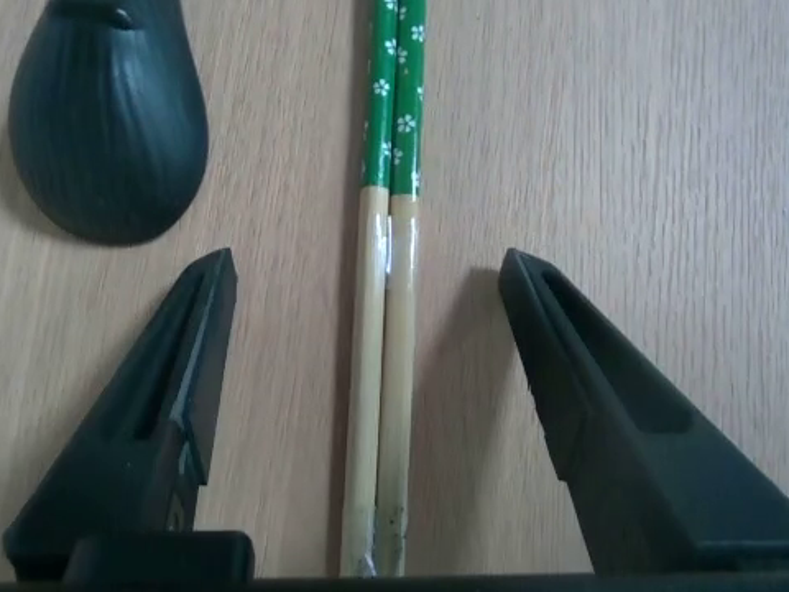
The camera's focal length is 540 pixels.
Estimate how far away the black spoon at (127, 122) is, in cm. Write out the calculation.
Physical span ≈ 4.0 cm
Endpoints: (9, 122), (206, 122)
Span in pixels = 206 - 9 = 197 px
Distance = focal length × physical span / span in pixels = 540 × 4.0 / 197 = 11.0 cm
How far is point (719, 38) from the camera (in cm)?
13.5
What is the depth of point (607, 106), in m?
0.131
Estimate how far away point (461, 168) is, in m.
0.128
